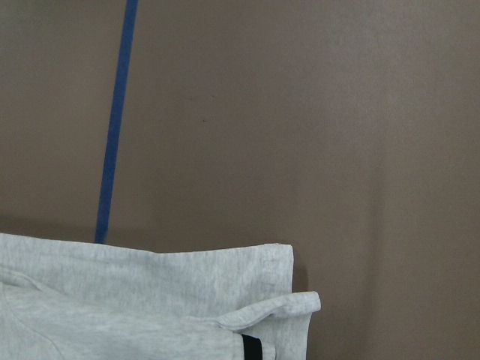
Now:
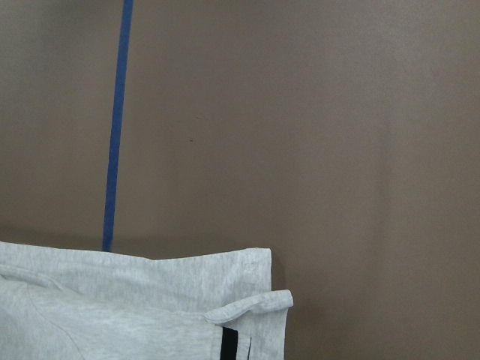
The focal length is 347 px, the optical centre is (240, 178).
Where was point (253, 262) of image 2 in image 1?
[272, 260]
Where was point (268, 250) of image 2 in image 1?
[290, 246]
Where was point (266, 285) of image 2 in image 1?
[287, 286]
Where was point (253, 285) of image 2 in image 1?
[272, 285]
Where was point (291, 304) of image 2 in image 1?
[318, 307]
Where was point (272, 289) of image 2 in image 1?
[293, 290]
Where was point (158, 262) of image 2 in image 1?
[164, 257]
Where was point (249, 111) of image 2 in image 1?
[272, 91]
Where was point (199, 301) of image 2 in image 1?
[210, 302]
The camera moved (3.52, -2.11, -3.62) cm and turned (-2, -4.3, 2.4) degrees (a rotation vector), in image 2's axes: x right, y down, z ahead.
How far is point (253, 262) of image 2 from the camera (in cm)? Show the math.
Match in image 1: (272, 260)
Lens distortion: small
With the camera's turn undone = (272, 260) rotated by (2, 4.3, -2.4) degrees = (301, 246)
Disparity in x = 301 - 253 = 48 px
Pixels from centre = 301 - 240 = 61 px
Depth = (focal length · move right - pixels from centre · move ahead) / disparity = (347 · 3.52 - 61 · (-3.62)) / 48 = (1221.44 - (-220.82)) / 48 = 1442.26 / 48 = 30.0 cm
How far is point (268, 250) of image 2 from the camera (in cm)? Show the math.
Match in image 1: (290, 246)
Lens distortion: small
With the camera's turn undone = (290, 246) rotated by (2, 4.3, -2.4) degrees = (319, 232)
Disparity in x = 319 - 268 = 51 px
Pixels from centre = 319 - 240 = 79 px
Depth = (focal length · move right - pixels from centre · move ahead) / disparity = (347 · 3.52 - 79 · (-3.62)) / 51 = (1221.44 - (-285.98)) / 51 = 1507.42 / 51 = 29.6 cm
